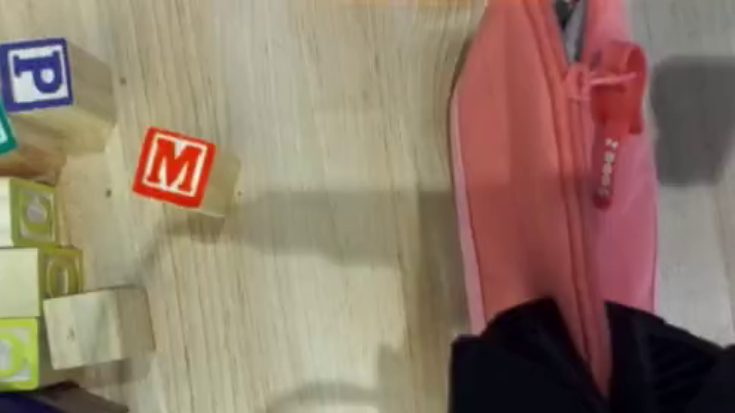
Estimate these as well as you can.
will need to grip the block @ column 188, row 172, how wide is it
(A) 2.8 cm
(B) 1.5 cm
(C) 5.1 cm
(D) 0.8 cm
(A) 2.8 cm
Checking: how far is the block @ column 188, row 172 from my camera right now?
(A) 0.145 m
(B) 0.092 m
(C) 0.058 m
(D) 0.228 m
(D) 0.228 m
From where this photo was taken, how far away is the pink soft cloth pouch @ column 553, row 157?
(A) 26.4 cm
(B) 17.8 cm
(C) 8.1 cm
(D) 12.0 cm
(B) 17.8 cm
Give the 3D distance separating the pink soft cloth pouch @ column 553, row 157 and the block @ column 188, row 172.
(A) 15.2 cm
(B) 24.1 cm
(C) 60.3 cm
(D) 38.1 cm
(A) 15.2 cm
